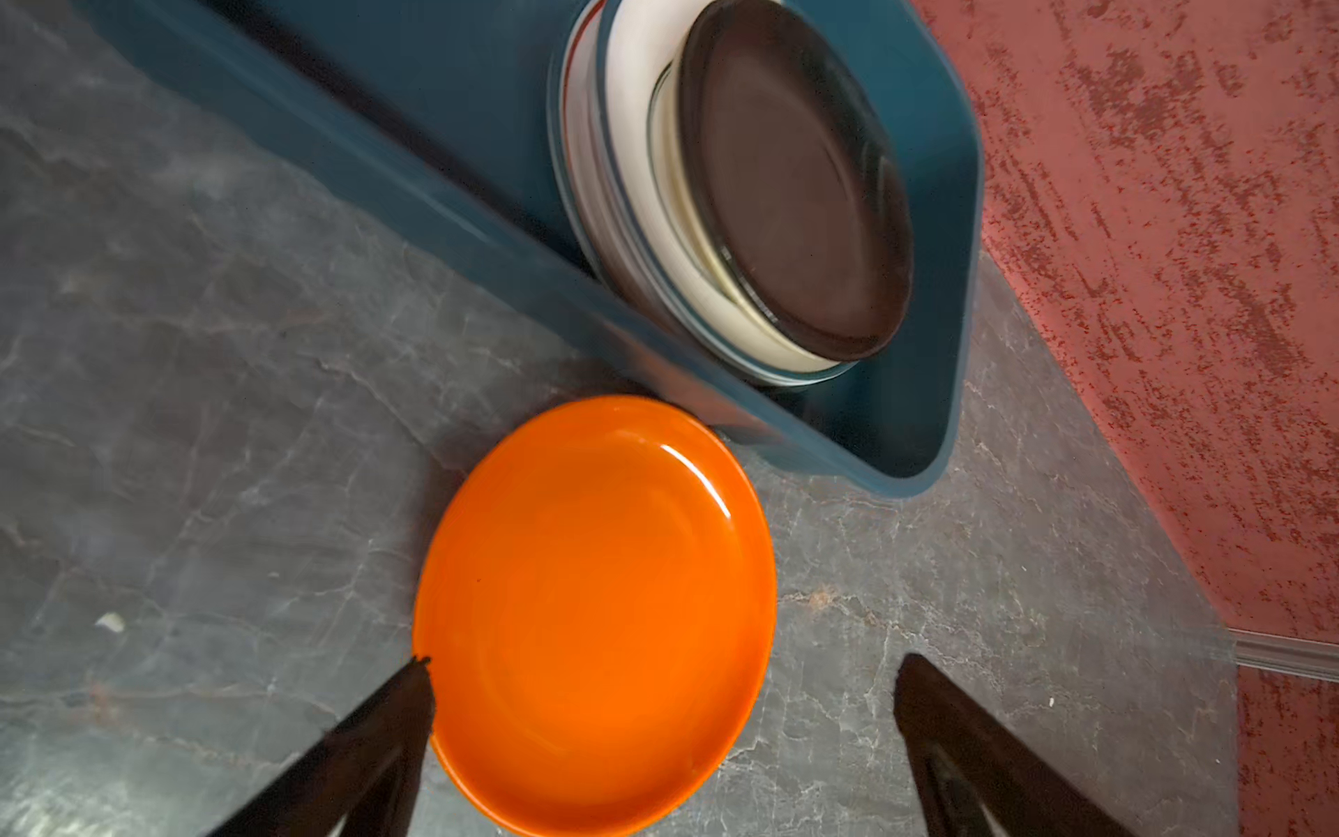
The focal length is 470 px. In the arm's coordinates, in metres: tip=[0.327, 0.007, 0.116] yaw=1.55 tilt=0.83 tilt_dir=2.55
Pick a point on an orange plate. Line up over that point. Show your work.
Orange plate: pixel (597, 605)
Spot straight below the gripper: (531, 614)
Error right in the image ≈ 0.028 m
Error up in the image ≈ 0.000 m
Image right, in the arm's axes = (cos(yaw), sin(yaw)) = (cos(1.55), sin(1.55)) = (0.021, 1.000)
Image up, in the arm's axes = (-sin(yaw), cos(yaw)) = (-1.000, 0.021)
Move = error right * image right + error up * image up = 0.028 * (0.021, 1.000) + 0.000 * (-1.000, 0.021) = (0.001, 0.028) m
Goal = tip + move = (0.327, 0.007) + (0.001, 0.028) = (0.328, 0.035) m
Length of the move = sqrt(0.001^2 + 0.028^2) = 0.028 m
Lined up before the move (within 0.02 m)? 0.028 >= 0.02, so no
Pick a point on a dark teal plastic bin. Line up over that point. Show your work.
Dark teal plastic bin: pixel (392, 94)
Spot straight below the gripper: (531, 614)
Error right in the image ≈ -0.062 m
Error up in the image ≈ 0.177 m
Image right, in the arm's axes = (cos(yaw), sin(yaw)) = (cos(1.55), sin(1.55)) = (0.021, 1.000)
Image up, in the arm's axes = (-sin(yaw), cos(yaw)) = (-1.000, 0.021)
Move = error right * image right + error up * image up = -0.062 * (0.021, 1.000) + 0.177 * (-1.000, 0.021) = (-0.178, -0.058) m
Goal = tip + move = (0.327, 0.007) + (-0.178, -0.058) = (0.149, -0.051) m
Length of the move = sqrt((-0.178)^2 + (-0.058)^2) = 0.187 m
Lined up before the move (within 0.02 m)? 0.187 >= 0.02, so no
